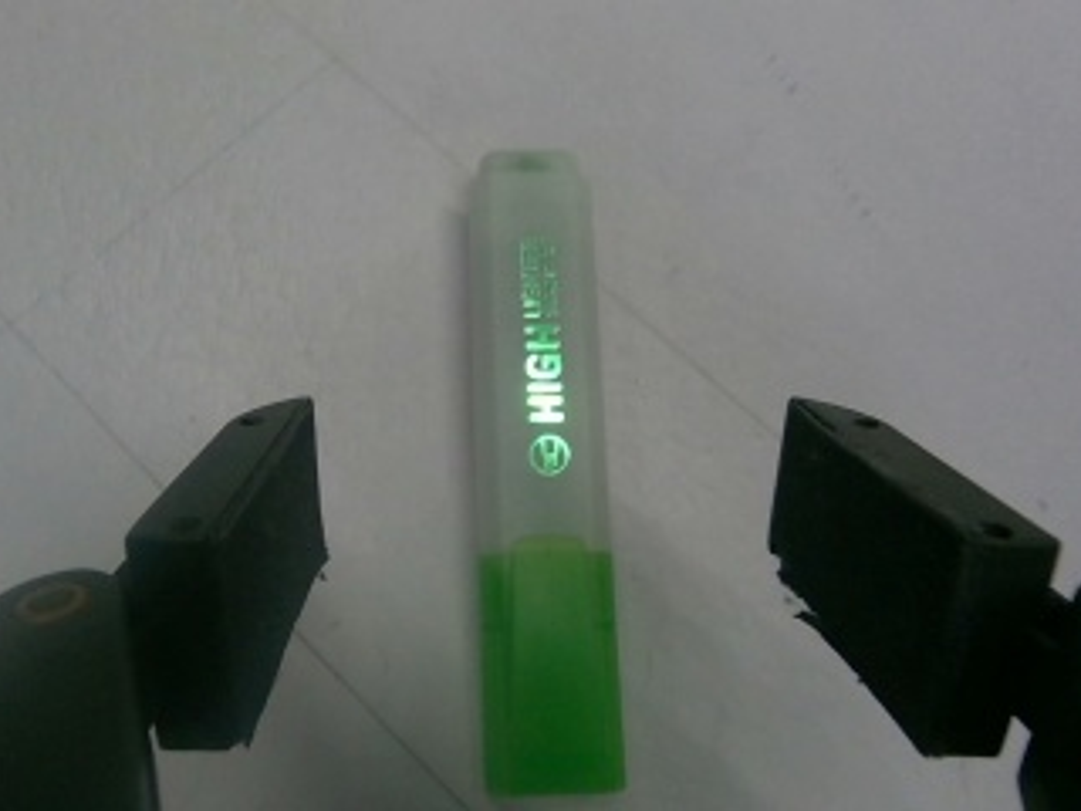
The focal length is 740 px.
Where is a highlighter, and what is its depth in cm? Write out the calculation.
Location: (538, 471)
Endpoints: (478, 475), (603, 471)
Span in pixels = √((603 − 478)² + (475 − 471)²) = 125 px
True span ≈ 2.3 cm
Distance = focal length × true span / span in pixels = 740 × 2.3 / 125 = 13.6 cm
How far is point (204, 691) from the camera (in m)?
0.07
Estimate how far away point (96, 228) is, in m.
0.16
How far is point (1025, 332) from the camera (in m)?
0.16
